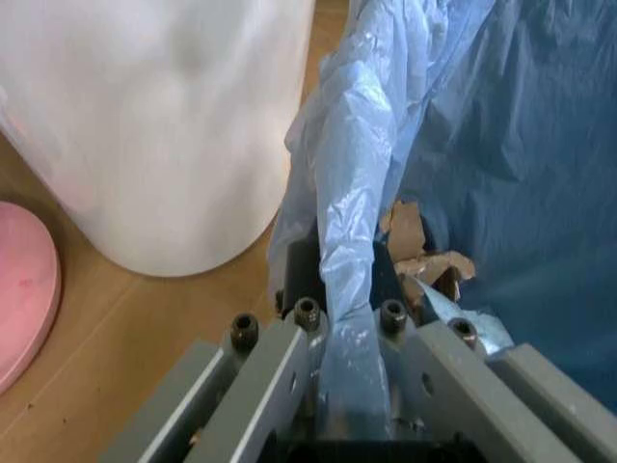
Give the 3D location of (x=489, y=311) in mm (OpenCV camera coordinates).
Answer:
(143, 46, 245)

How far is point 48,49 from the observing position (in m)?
0.205

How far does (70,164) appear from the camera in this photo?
0.289 metres

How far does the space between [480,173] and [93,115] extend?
29.2 centimetres

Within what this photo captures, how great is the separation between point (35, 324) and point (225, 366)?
442 millimetres

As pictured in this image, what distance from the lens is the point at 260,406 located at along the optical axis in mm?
67

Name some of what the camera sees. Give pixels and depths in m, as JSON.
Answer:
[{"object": "crinkly light blue bag", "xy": [502, 144], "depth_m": 0.202}]

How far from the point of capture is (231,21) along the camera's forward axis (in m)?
0.227

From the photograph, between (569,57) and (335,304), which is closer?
(335,304)

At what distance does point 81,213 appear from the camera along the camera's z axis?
14.11 inches

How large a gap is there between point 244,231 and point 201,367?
36.0cm

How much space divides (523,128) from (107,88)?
0.929 ft

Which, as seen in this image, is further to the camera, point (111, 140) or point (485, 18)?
point (111, 140)

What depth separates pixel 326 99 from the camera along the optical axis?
11.8 centimetres

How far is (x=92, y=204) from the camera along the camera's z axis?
13.10 inches

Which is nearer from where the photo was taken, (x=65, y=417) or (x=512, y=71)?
(x=512, y=71)

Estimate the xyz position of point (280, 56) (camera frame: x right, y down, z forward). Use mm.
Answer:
(-24, -121, 287)

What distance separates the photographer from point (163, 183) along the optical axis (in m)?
0.305
